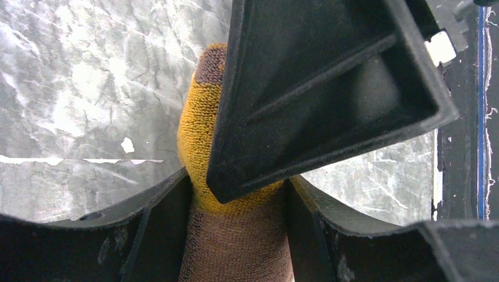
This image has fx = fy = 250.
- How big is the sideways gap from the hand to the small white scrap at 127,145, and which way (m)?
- left: 0.065 metres
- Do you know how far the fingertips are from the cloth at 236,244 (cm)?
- 4.6 centimetres
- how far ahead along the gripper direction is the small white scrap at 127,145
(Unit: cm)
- 1.1 centimetres
